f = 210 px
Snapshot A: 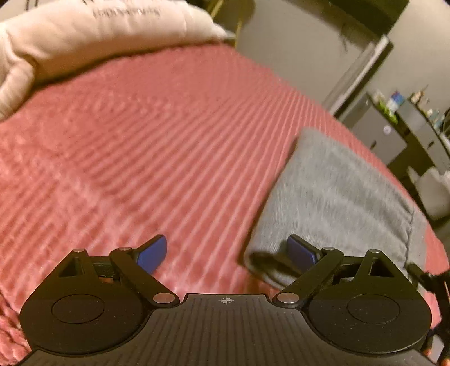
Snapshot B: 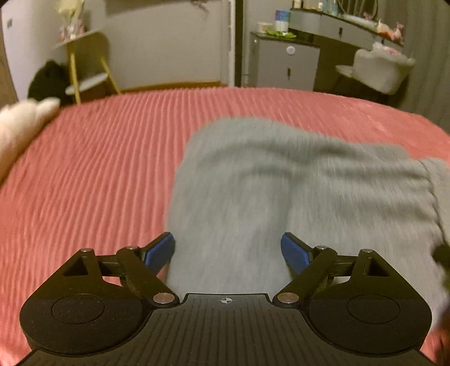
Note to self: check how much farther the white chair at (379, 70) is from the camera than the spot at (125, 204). Around 67.9 centimeters.
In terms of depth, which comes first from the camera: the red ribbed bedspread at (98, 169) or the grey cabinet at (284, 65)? The red ribbed bedspread.
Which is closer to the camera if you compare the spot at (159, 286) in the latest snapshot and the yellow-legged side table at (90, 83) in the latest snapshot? The spot at (159, 286) in the latest snapshot.
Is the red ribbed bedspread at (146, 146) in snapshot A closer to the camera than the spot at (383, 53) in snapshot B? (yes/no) Yes.
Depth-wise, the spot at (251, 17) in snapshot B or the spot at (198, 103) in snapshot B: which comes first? The spot at (198, 103) in snapshot B.
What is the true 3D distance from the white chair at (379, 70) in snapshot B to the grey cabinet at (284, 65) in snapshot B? Around 62.2 centimeters.
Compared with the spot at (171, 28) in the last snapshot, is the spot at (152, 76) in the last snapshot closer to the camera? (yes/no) No.
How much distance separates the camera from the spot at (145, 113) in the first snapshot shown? Around 22.3 centimeters.
